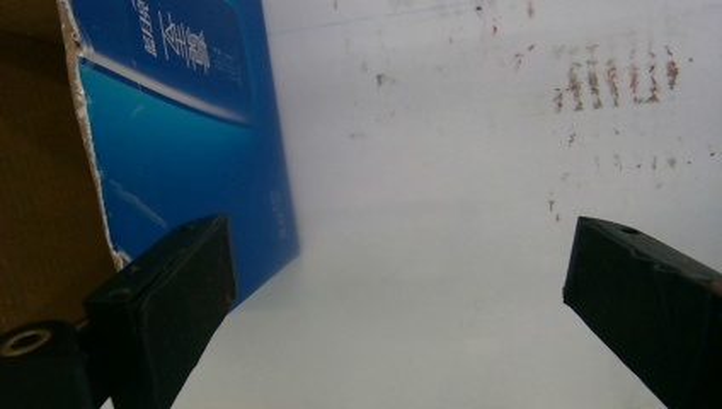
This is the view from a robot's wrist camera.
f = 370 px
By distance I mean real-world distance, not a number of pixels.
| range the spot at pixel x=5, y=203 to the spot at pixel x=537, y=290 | 12 in. |
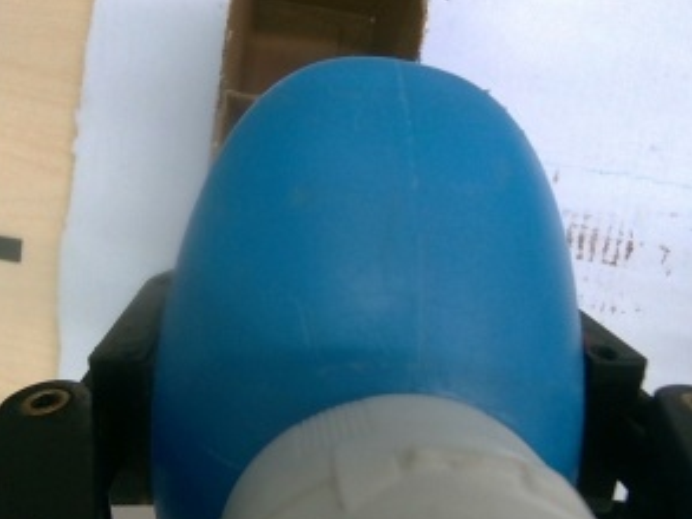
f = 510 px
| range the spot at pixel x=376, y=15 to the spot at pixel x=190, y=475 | 16 in. |
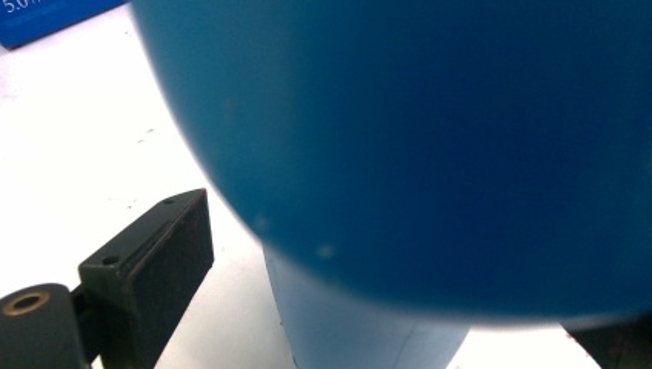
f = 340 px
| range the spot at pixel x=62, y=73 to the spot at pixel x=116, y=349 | 12 in. |
